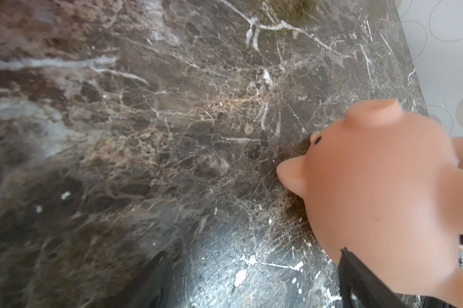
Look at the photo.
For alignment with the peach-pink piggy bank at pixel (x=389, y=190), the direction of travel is right.
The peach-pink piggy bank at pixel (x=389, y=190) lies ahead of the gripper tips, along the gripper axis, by 0.023m.
